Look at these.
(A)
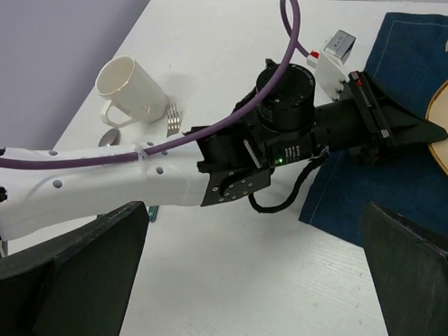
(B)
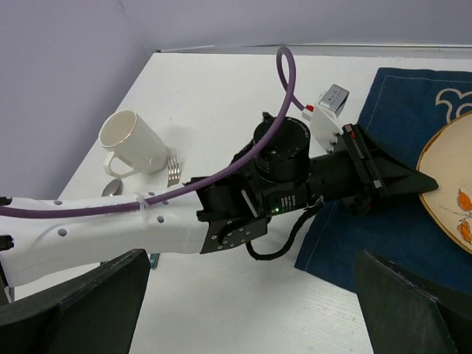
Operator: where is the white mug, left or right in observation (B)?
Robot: Left
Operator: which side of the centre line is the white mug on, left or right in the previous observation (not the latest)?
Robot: Left
